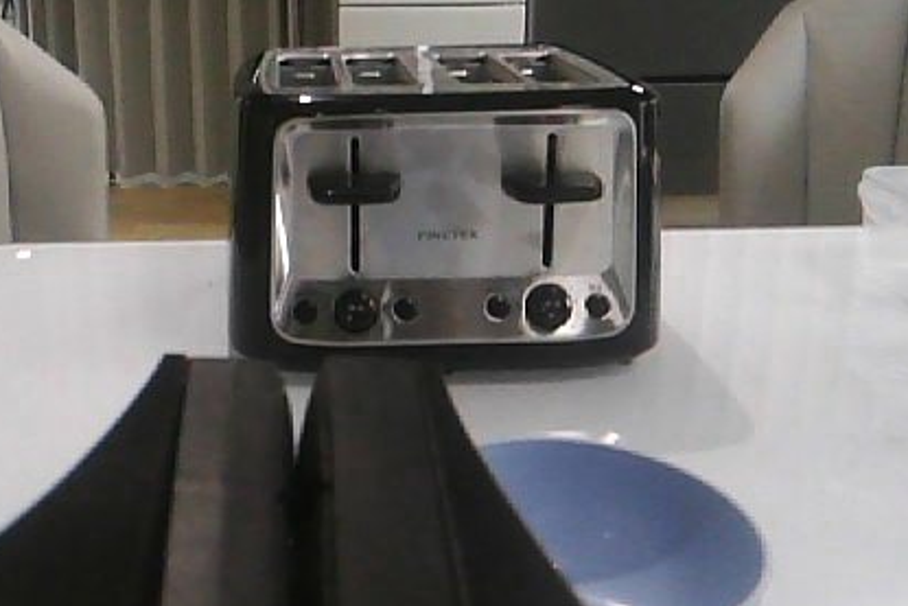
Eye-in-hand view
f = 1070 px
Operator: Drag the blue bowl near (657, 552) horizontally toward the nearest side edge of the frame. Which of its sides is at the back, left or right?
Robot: Left
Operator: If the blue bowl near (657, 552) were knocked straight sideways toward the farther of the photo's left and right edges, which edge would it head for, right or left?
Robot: Left
